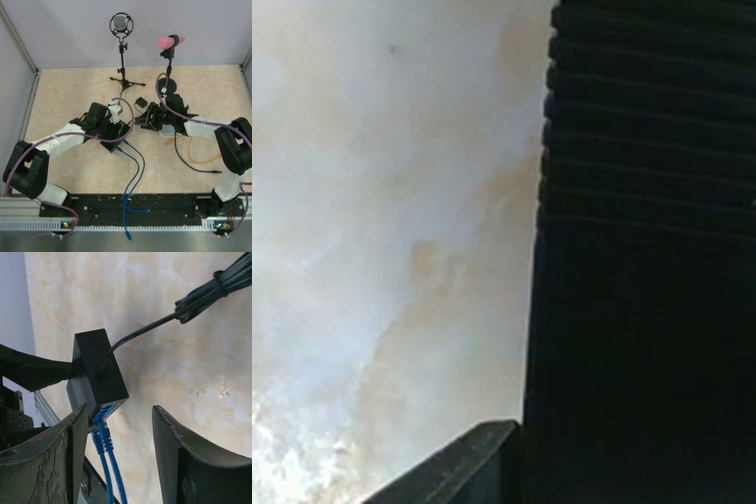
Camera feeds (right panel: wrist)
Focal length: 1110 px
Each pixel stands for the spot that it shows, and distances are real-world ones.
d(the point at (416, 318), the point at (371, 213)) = 0.7 inches.
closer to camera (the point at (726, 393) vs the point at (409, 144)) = The point at (726, 393).
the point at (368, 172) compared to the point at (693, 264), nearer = The point at (693, 264).
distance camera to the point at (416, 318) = 7.6 inches.
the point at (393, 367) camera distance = 7.6 inches.
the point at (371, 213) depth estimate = 7.4 inches.
